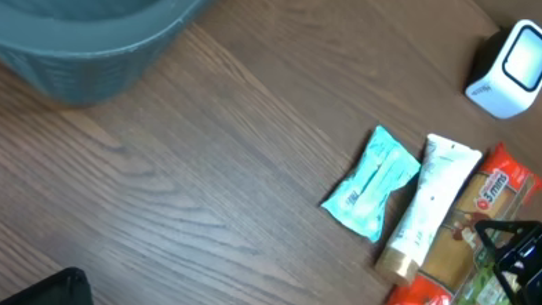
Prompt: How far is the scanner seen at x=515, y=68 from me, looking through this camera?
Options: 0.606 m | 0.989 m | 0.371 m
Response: 0.606 m

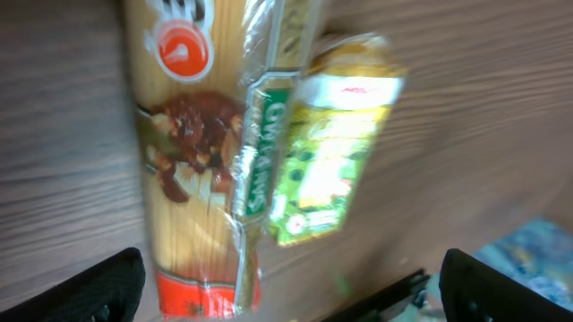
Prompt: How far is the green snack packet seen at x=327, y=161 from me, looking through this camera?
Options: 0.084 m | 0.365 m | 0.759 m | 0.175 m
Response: 0.175 m

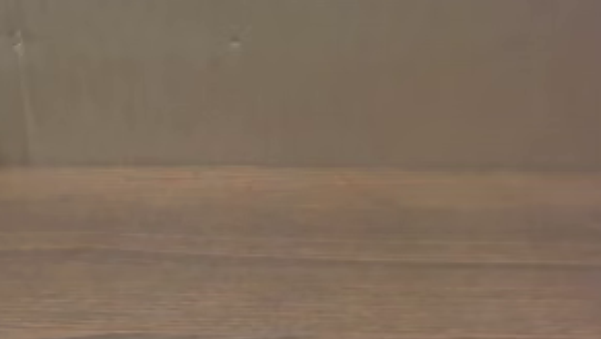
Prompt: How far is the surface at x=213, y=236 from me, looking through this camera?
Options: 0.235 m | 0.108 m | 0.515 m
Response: 0.515 m

